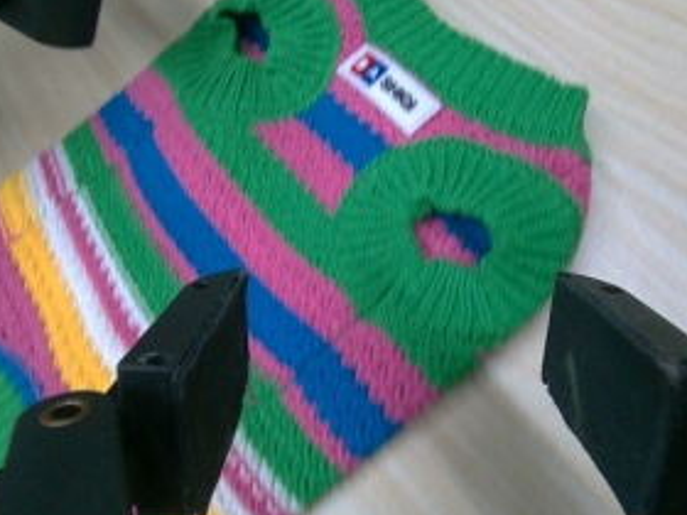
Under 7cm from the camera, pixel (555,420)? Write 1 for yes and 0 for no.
0
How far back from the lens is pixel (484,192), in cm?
14.9cm
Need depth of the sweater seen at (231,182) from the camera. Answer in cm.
17.6cm
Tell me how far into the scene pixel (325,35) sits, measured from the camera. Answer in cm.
18.6cm
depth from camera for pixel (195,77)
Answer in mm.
192mm
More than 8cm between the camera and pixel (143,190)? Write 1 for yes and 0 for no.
1
